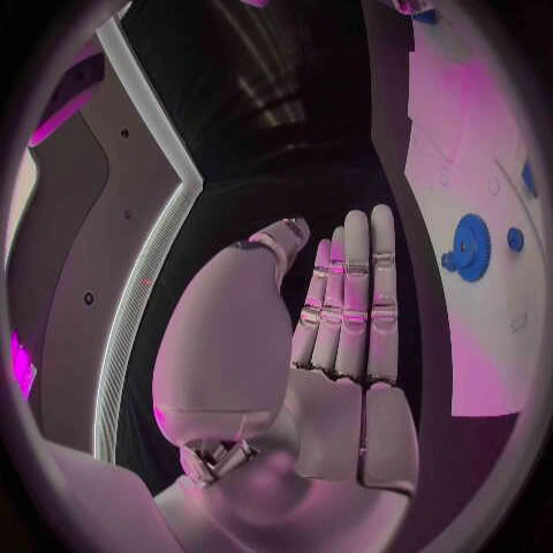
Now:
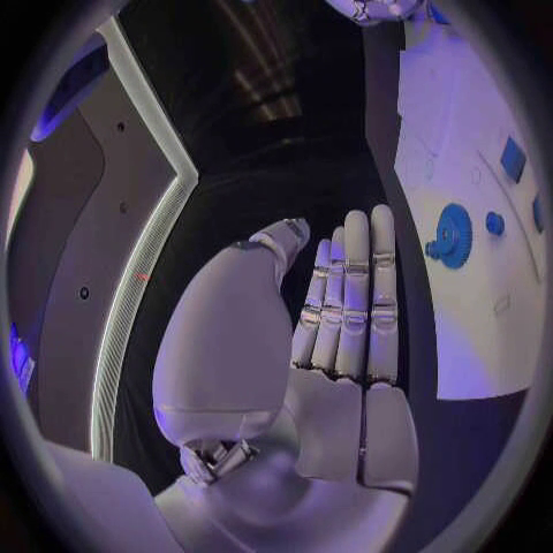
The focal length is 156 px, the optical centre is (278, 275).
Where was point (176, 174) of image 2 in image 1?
[181, 181]
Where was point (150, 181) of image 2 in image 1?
[154, 187]
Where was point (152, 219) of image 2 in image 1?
[157, 225]
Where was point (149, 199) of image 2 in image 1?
[153, 206]
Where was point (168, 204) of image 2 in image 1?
[173, 210]
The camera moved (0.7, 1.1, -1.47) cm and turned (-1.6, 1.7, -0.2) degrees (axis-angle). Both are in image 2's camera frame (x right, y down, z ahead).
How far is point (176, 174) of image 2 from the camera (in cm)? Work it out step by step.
In image 1: (181, 181)
Lens distortion: too large to triangulate
Depth: about 132.0 cm
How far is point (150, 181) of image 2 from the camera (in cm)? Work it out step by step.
In image 1: (154, 187)
Lens distortion: too large to triangulate
Depth: about 110.3 cm
